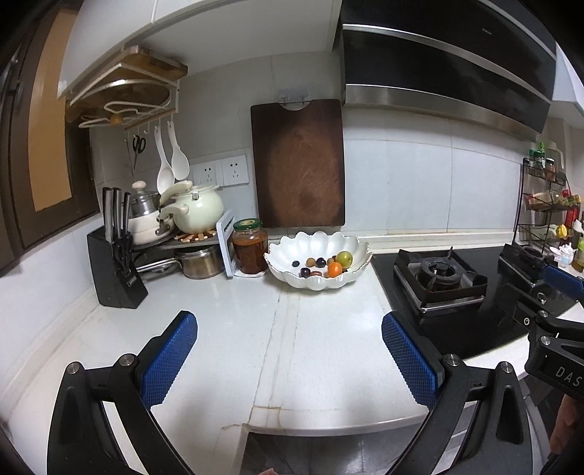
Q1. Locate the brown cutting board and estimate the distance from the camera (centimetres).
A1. <299, 164>, 64.1 cm

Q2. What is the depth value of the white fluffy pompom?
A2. Can't see any white fluffy pompom

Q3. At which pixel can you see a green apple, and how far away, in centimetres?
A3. <344, 258>, 59.3 cm

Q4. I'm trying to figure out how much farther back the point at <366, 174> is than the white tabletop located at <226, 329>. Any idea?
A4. ~23.2 cm

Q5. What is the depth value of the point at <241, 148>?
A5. ~66.1 cm

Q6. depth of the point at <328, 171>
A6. ~64.0 cm

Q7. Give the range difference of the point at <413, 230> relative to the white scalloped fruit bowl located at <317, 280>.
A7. ~23.6 cm

